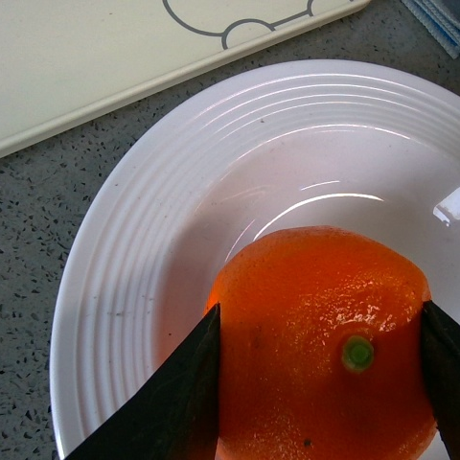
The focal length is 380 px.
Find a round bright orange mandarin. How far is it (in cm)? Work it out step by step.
Position in the image: (320, 366)
Endpoints: (221, 349), (418, 340)
Apparent size = sqrt((418 - 221)^2 + (349 - 340)^2) = 197 px
Actual size ≈ 4.7 cm
Depth = focal length * actual size / apparent size = 380 * 4.7 / 197 = 9.1 cm
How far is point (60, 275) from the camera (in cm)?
15.2
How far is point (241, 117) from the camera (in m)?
0.148
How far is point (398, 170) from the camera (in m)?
0.173
